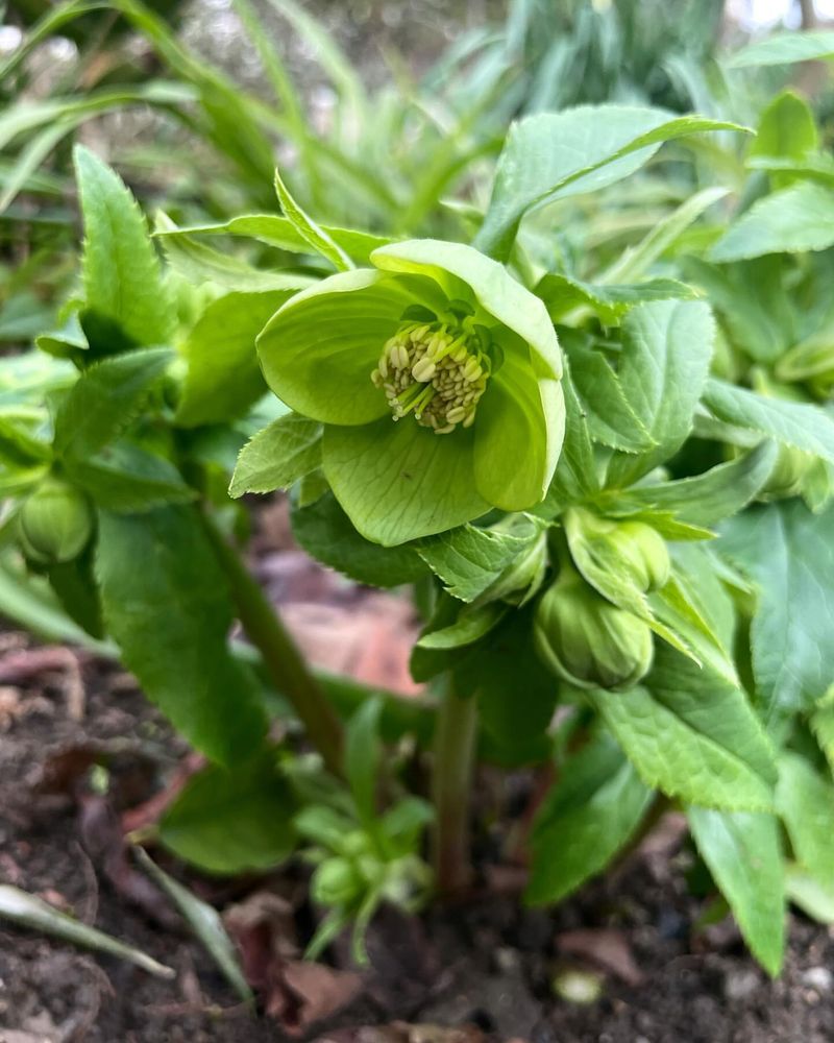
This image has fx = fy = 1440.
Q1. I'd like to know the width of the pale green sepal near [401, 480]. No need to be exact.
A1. 3 cm

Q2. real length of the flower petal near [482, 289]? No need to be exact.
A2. 3 cm

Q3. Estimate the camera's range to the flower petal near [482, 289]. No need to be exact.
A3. 22 cm

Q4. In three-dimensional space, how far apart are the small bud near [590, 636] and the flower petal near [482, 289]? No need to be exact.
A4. 7 cm

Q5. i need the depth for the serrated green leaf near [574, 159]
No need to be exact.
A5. 26 cm

